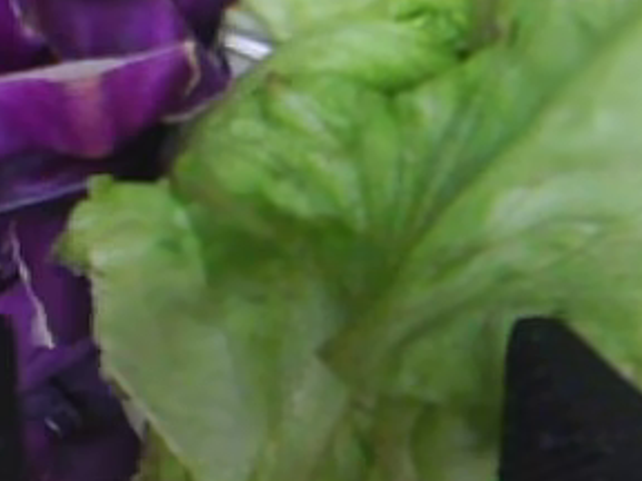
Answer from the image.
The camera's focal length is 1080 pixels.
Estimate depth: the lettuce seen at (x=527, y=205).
about 114 mm
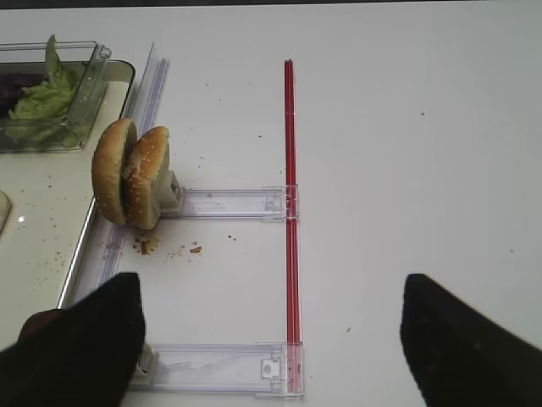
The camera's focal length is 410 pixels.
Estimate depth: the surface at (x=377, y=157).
about 442 mm
